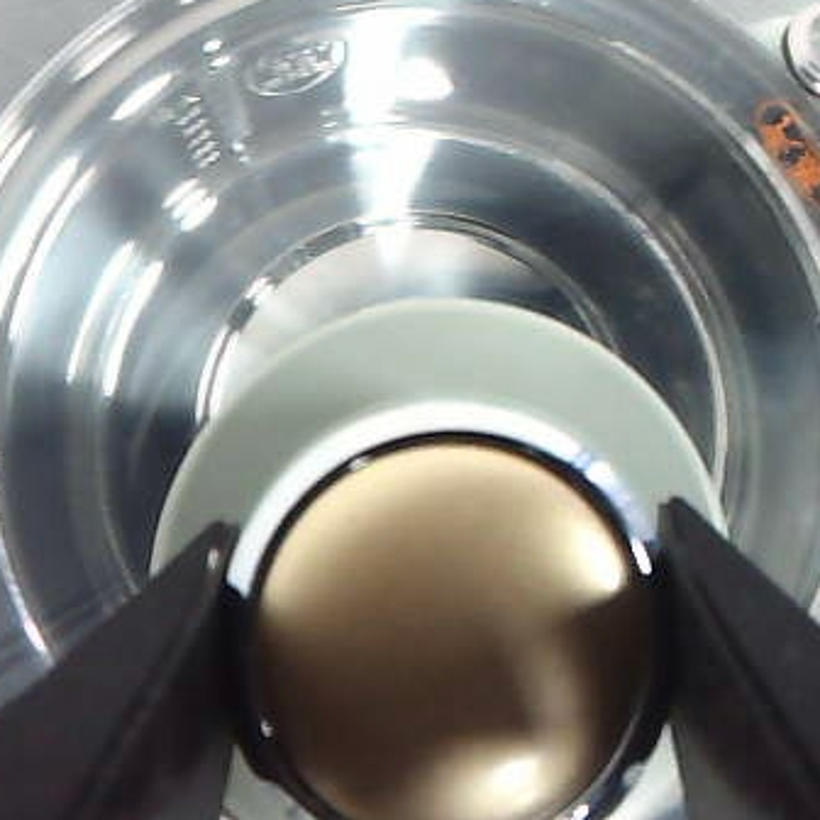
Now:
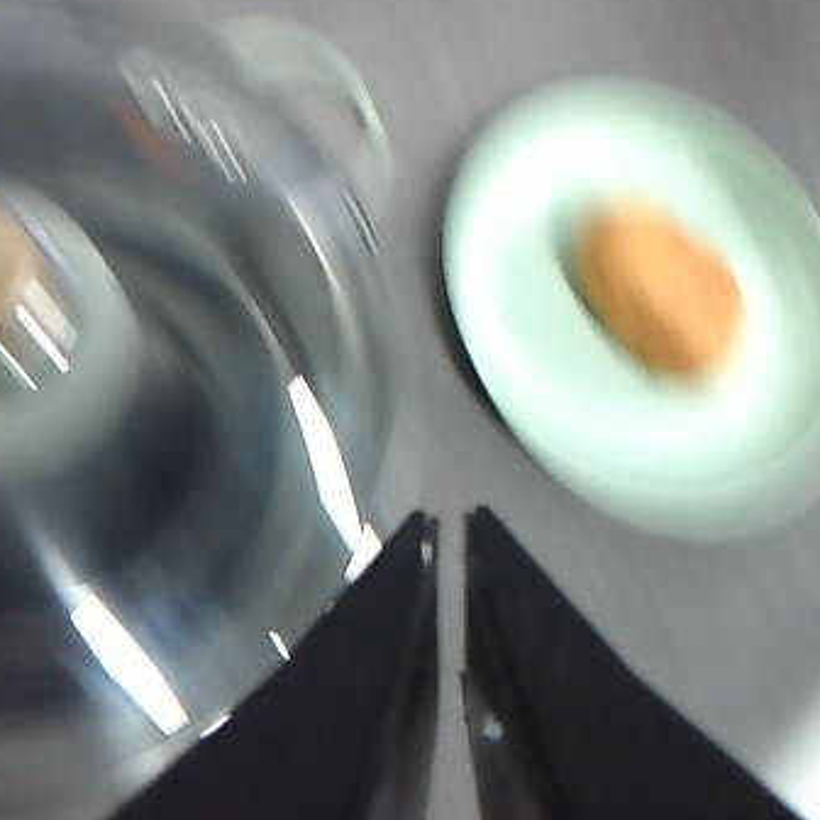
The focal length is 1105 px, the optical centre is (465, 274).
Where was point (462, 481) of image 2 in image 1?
out of view
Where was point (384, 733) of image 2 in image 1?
on the gripper
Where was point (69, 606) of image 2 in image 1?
hidden
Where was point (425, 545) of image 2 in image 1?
on the gripper
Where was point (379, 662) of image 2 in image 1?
on the gripper
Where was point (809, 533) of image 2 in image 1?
out of view
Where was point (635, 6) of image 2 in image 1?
out of view
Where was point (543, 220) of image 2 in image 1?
out of view
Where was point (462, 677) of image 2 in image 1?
on the gripper
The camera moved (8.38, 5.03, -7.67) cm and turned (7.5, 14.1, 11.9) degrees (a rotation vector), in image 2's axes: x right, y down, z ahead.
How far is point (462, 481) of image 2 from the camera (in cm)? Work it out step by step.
In image 1: out of view, so can't triangulate
Estimated depth ≈ 48.9 cm
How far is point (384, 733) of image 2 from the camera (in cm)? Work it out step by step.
In image 1: it moves with the camera, so can't triangulate
Estimated depth ≈ 8.0 cm
